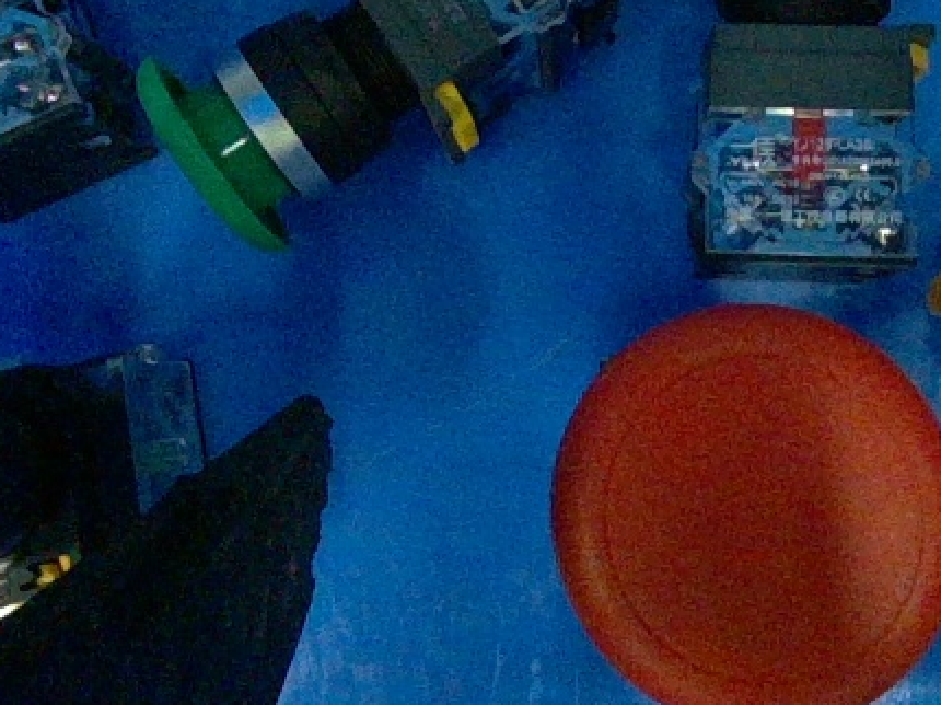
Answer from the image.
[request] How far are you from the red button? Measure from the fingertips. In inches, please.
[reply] ~1.0 inches.
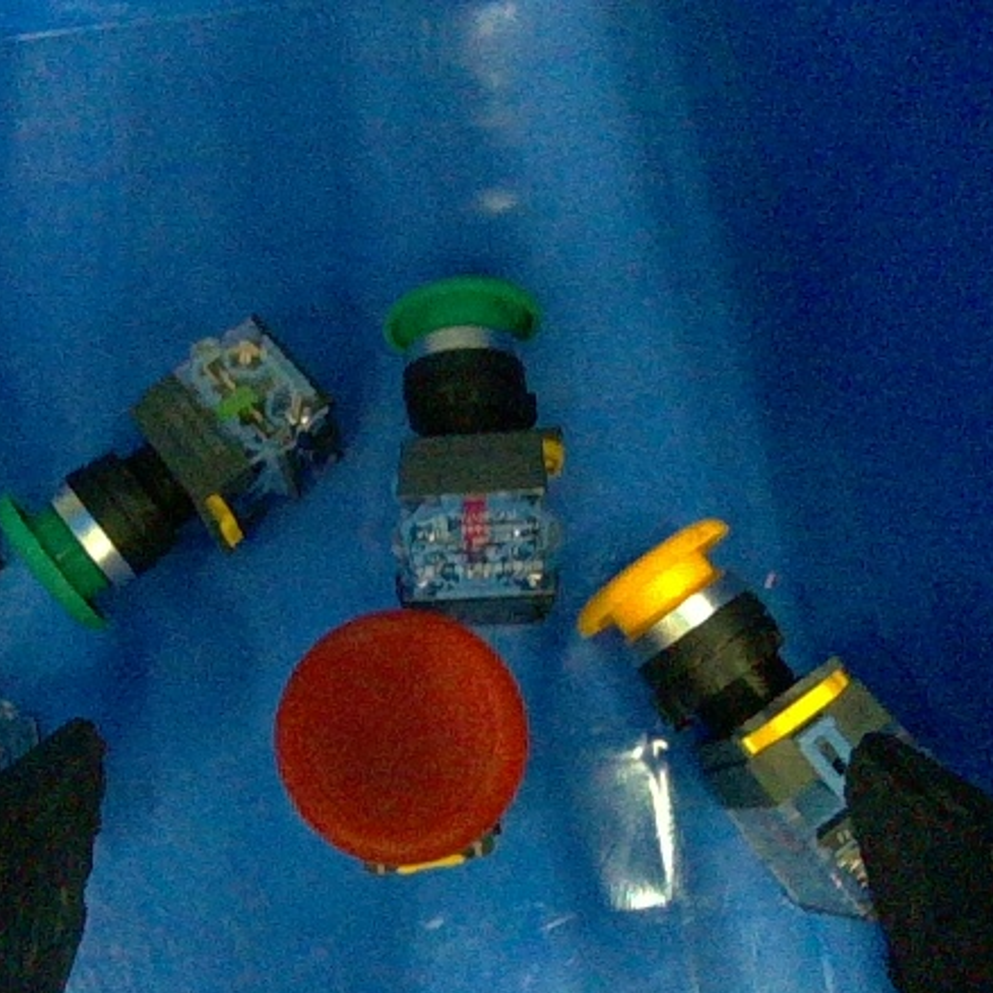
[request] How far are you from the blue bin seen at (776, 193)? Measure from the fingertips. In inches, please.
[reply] ~8.0 inches.
